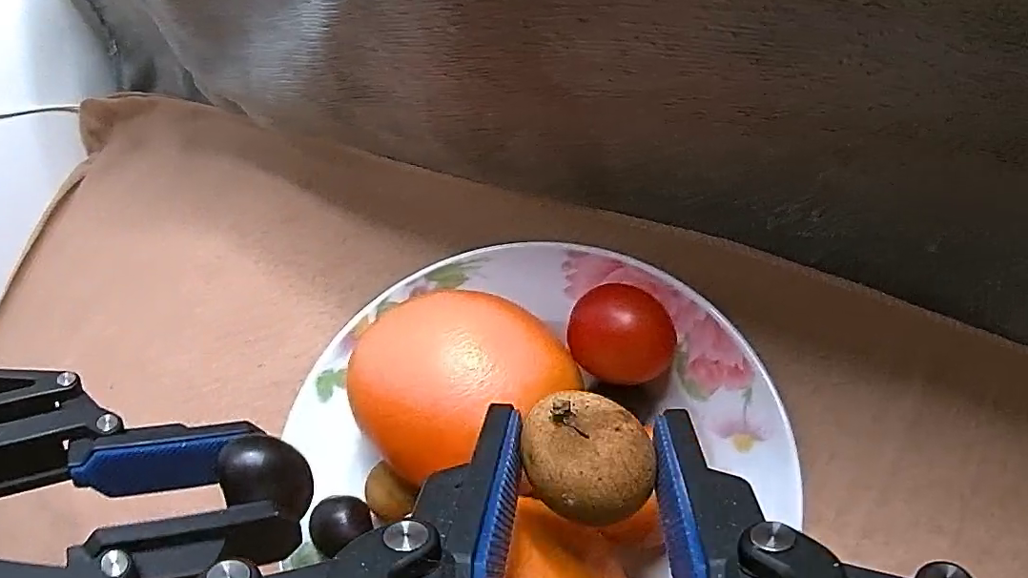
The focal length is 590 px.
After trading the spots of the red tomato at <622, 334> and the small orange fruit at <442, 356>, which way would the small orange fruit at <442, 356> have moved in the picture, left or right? Right.
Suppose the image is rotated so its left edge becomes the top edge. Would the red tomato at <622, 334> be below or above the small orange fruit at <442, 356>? Below.
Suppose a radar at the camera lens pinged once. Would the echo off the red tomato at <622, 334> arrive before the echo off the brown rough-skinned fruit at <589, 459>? No.
